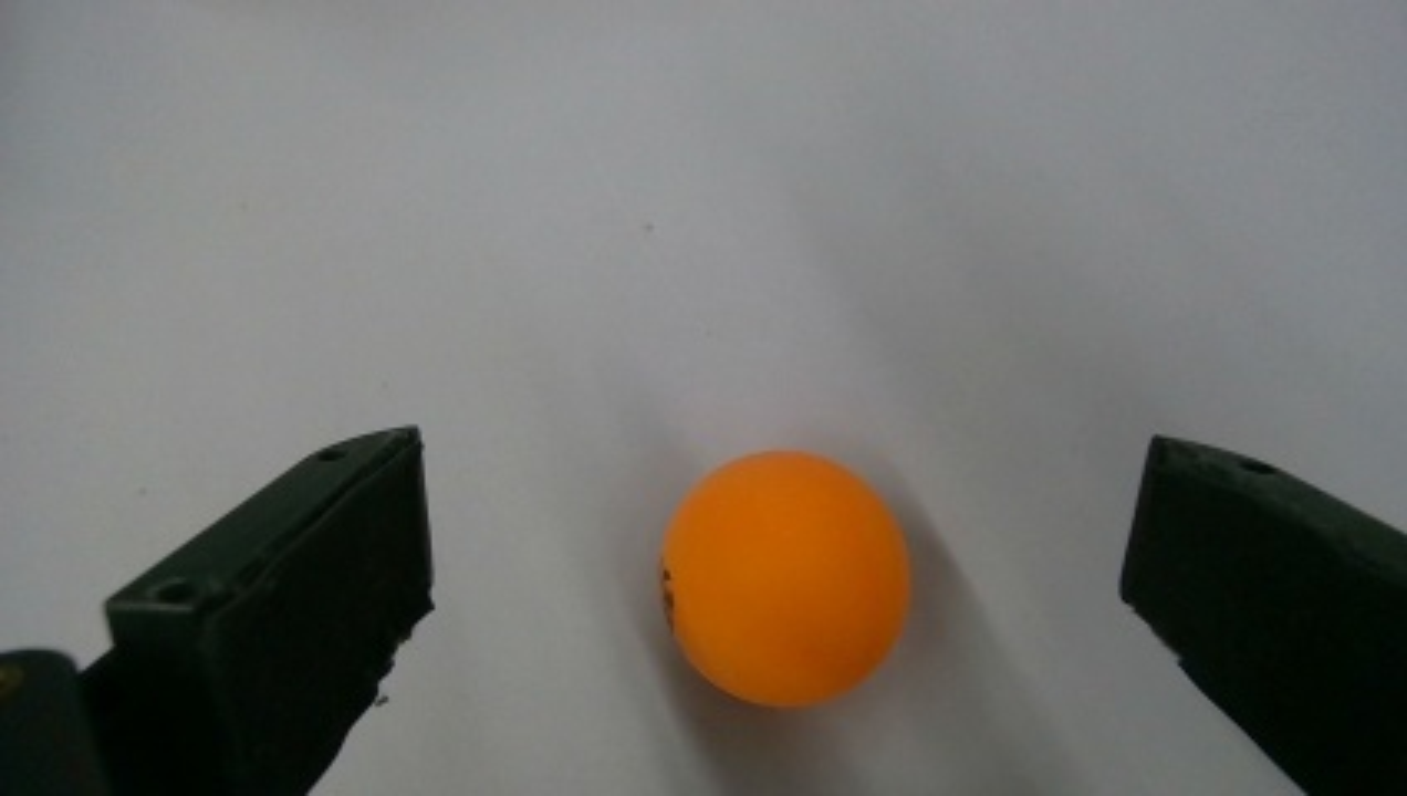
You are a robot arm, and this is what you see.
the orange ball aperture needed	1.5 inches
